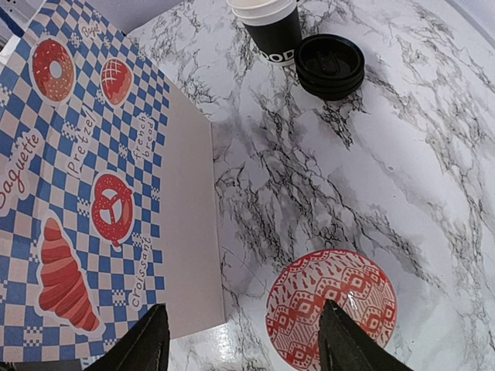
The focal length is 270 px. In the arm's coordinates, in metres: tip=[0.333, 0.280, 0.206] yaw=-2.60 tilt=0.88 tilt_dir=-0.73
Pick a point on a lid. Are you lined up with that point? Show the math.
Lid: pixel (329, 59)
Spot straight below the gripper: (302, 294)
Error right in the picture ≈ 0.067 m
Error up in the picture ≈ 0.278 m
Picture right, in the arm's axes = (cos(yaw), sin(yaw)) = (cos(-2.60), sin(-2.60)) = (-0.857, -0.516)
Picture up, in the arm's axes = (-sin(yaw), cos(yaw)) = (0.516, -0.857)
Move = error right × picture right + error up × picture up = 0.067 × (-0.857, -0.516) + 0.278 × (0.516, -0.857) = (0.086, -0.273) m
Goal = tip + move = (0.333, 0.280) + (0.086, -0.273) = (0.419, 0.007) m
Distance to move = √(0.086² + (-0.273)²) = 0.286 m
Lined up (within 0.02 m)? 0.286 ≥ 0.02, so no
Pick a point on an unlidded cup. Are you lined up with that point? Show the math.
Unlidded cup: pixel (271, 21)
Spot straight below the gripper: (302, 294)
Error right in the picture ≈ 0.006 m (as if seen from straight overhead; perspective puts the point's pixel left of the landing spot)
Error up in the picture ≈ 0.301 m
Picture right, in the arm's axes = (cos(yaw), sin(yaw)) = (cos(-2.60), sin(-2.60)) = (-0.857, -0.516)
Picture up, in the arm's axes = (-sin(yaw), cos(yaw)) = (0.516, -0.857)
Move = error right × picture right + error up × picture up = 0.006 × (-0.857, -0.516) + 0.301 × (0.516, -0.857) = (0.150, -0.261) m
Goal = tip + move = (0.333, 0.280) + (0.150, -0.261) = (0.483, 0.019) m
Distance to move = √(0.150² + (-0.261)²) = 0.301 m
Lined up (within 0.02 m)? 0.301 ≥ 0.02, so no
